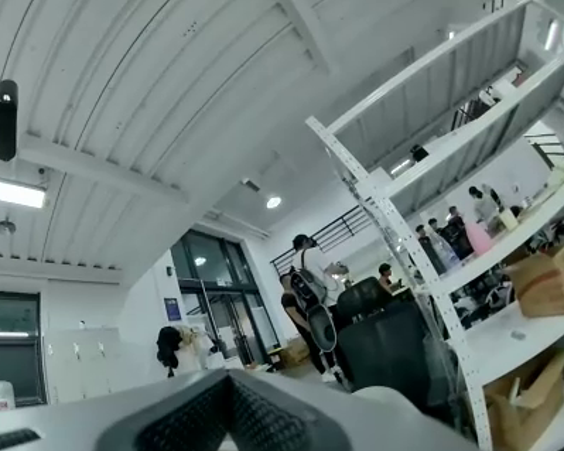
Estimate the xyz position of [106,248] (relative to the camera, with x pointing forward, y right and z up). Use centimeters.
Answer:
(217.3, -227.6, -22.0)

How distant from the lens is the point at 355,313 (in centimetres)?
123.9

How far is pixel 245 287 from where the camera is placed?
615.4cm

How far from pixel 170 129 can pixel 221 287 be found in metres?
4.409

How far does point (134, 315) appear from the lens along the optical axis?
2499 millimetres

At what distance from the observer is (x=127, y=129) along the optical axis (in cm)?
139.5

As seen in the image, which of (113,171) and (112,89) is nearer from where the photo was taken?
(112,89)

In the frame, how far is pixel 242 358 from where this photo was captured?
14.132 ft

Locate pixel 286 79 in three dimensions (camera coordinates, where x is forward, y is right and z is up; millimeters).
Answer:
(1801, 88, 1301)

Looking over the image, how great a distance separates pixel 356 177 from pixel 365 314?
2.660 ft

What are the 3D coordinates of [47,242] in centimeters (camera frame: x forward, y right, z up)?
(153.7, -268.7, -6.6)

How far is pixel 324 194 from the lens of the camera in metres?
7.685

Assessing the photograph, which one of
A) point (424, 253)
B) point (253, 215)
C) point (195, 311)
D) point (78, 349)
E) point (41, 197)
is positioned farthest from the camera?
point (253, 215)

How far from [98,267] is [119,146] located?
6.732 ft

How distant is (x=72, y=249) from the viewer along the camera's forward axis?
6.051 feet

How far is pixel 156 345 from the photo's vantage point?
2486 millimetres

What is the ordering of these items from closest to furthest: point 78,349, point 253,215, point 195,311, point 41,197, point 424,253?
point 424,253 → point 41,197 → point 78,349 → point 195,311 → point 253,215

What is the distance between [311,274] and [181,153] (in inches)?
68.66

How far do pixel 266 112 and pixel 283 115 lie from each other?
0.609 ft

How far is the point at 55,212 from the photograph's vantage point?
4.667 ft

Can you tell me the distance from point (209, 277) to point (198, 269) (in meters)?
0.398

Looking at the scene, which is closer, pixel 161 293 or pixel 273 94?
pixel 273 94

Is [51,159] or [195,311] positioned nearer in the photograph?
[51,159]
